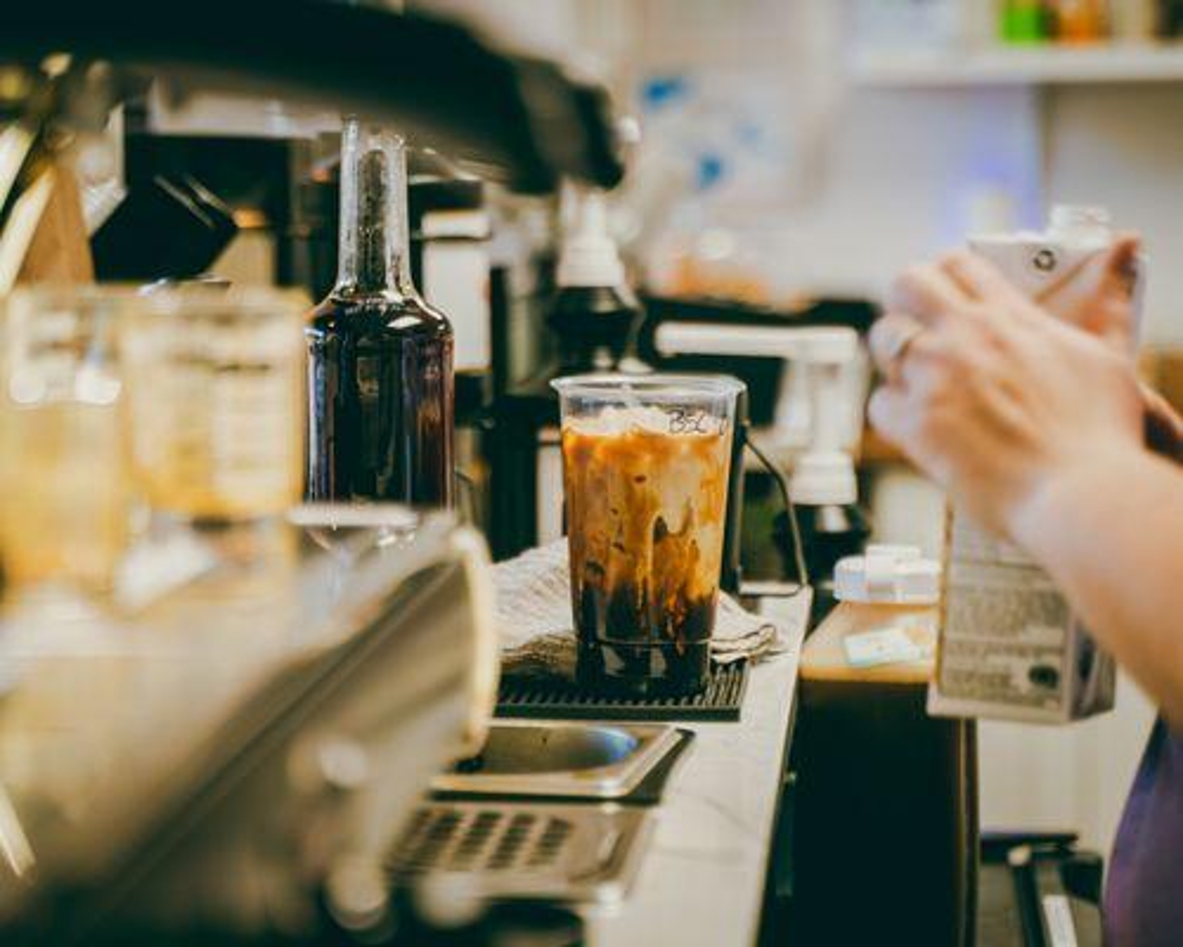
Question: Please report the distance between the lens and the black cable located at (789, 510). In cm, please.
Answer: around 178.1 cm

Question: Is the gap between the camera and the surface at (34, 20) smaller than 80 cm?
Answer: no

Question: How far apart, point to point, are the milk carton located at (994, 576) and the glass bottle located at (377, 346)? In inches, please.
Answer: around 15.6 in

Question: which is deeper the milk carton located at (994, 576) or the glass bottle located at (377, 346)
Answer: the glass bottle

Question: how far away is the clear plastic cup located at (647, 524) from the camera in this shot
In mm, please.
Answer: around 1486 mm

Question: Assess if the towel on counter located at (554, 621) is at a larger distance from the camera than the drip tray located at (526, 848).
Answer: yes

